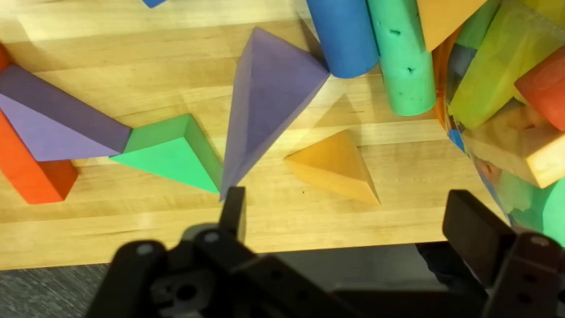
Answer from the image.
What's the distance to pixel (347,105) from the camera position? About 13.0 inches.
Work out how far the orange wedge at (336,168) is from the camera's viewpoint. About 12.6 inches.
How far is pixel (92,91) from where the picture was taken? About 12.2 inches.
